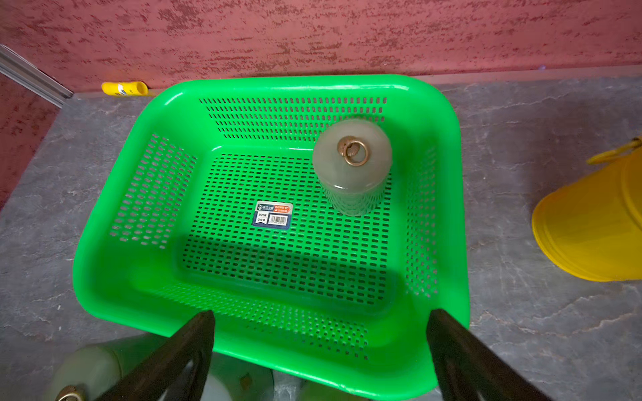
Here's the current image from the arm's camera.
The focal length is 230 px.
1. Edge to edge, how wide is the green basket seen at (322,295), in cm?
26.4 cm.
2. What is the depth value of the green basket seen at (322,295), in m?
0.268 m.
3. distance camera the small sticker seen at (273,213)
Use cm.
31.3 cm.
